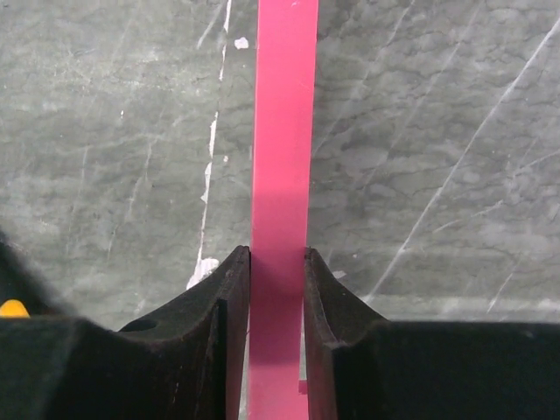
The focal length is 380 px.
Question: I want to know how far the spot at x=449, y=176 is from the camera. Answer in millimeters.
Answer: Somewhere near 221 mm.

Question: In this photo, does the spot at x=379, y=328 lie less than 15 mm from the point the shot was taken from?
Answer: no

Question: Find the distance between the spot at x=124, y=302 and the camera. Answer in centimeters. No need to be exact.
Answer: The camera is 23 cm from the spot at x=124, y=302.

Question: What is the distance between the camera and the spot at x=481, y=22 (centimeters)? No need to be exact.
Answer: The camera is 20 cm from the spot at x=481, y=22.

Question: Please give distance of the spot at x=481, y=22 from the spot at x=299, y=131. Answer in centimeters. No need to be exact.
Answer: Close to 14 cm.

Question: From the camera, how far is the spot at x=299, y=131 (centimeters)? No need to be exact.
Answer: 14 cm.

